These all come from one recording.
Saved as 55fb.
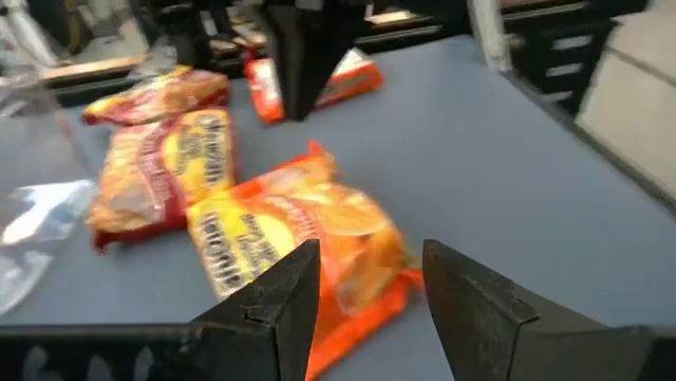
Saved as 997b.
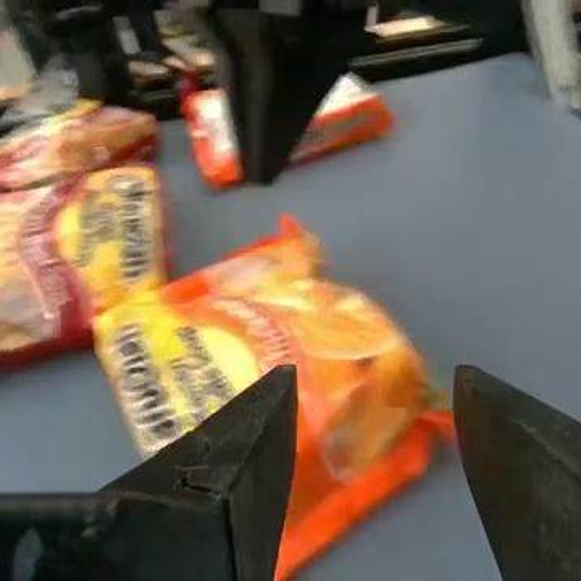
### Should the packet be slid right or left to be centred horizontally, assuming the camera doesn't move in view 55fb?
Right.

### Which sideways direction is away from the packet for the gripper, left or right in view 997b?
Right.

